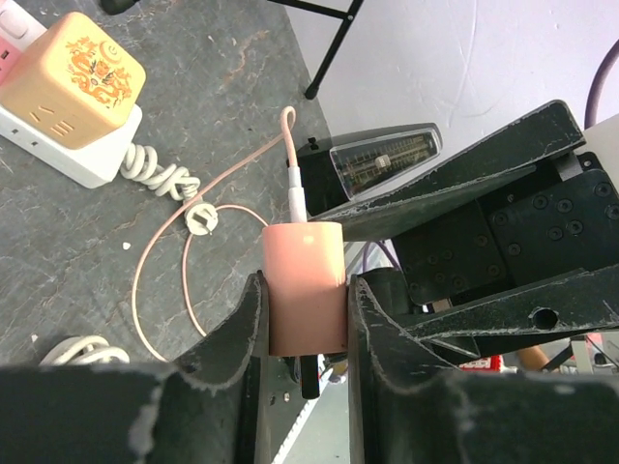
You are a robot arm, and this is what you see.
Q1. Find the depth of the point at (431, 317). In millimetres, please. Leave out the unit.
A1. 157

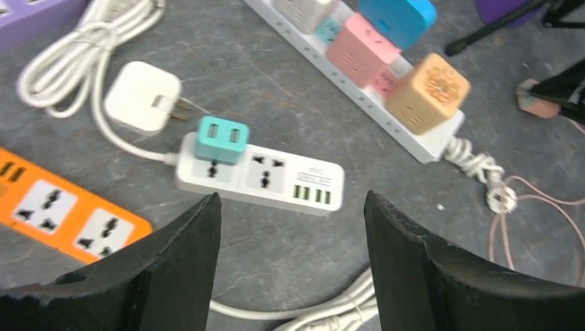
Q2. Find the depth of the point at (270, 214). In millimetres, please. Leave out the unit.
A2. 387

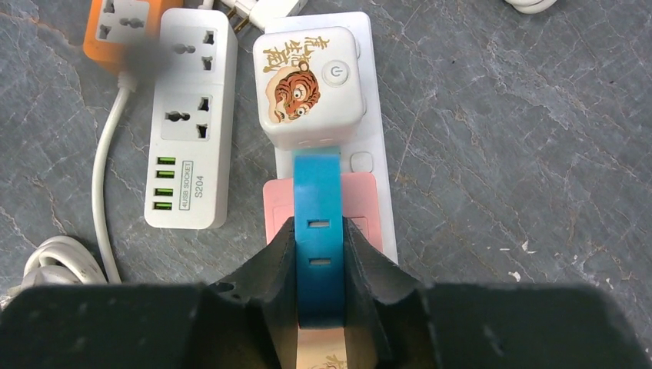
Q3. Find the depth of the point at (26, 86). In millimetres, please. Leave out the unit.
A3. 259

